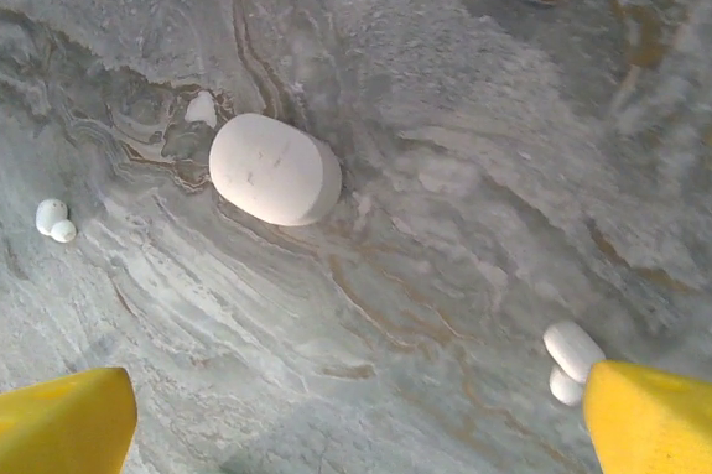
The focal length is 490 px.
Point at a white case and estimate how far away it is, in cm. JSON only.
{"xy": [275, 170], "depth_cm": 19.5}
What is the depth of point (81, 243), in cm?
28.0
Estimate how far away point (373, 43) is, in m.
0.213
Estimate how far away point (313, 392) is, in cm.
21.2
